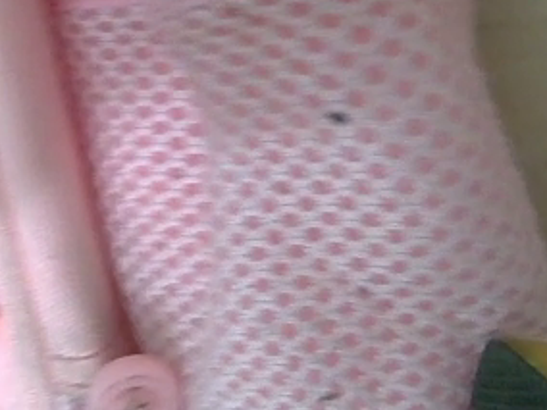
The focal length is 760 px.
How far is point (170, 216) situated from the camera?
10.1 centimetres

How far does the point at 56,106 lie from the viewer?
0.332ft

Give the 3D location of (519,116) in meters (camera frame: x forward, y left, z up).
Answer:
(0.109, -0.034, 0.013)

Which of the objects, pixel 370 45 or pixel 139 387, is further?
pixel 139 387

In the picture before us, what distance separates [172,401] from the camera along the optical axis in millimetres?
111

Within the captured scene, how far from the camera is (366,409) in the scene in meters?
0.097

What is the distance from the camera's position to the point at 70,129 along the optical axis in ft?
0.339

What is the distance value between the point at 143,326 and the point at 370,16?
2.25 inches

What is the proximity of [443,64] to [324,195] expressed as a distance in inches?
0.77

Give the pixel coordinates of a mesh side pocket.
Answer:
(330, 241)

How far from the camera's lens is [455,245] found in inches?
3.51

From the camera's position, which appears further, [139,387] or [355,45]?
[139,387]

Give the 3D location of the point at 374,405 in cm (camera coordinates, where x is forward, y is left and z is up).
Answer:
(9.7, -1.2, -2.4)

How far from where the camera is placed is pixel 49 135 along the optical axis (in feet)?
0.332

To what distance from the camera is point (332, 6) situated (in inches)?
3.09

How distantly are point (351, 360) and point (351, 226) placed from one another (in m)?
0.017

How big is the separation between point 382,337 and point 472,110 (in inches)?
1.13
